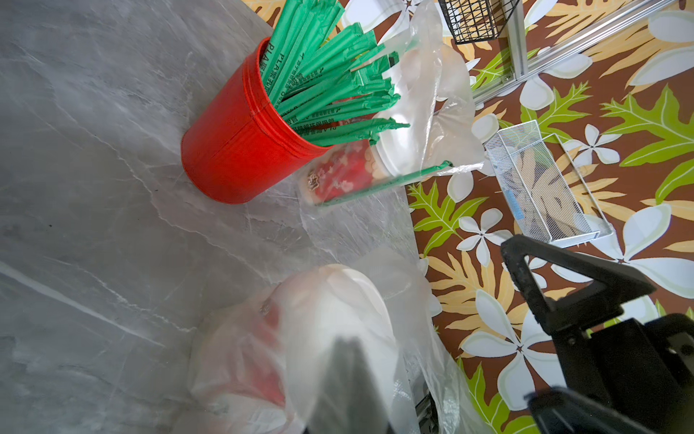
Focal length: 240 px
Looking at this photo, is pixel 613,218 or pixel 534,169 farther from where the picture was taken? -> Of the two, pixel 613,218 and pixel 534,169, the farther is pixel 534,169.
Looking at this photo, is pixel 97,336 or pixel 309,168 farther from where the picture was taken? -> Of the two, pixel 97,336 and pixel 309,168, the farther is pixel 309,168.
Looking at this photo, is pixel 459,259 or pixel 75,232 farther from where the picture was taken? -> Of the two, pixel 459,259 and pixel 75,232, the farther is pixel 459,259.
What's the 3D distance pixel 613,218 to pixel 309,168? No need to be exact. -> Pixel 613,218 and pixel 309,168 are 0.66 m apart.
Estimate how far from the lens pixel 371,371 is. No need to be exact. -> From where the picture was taken, pixel 371,371 is about 0.14 m away.
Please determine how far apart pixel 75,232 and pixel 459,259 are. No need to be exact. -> The straight-line distance between pixel 75,232 and pixel 459,259 is 0.77 m.
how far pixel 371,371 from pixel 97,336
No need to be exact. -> The direct distance between pixel 371,371 and pixel 97,336 works out to 0.22 m.
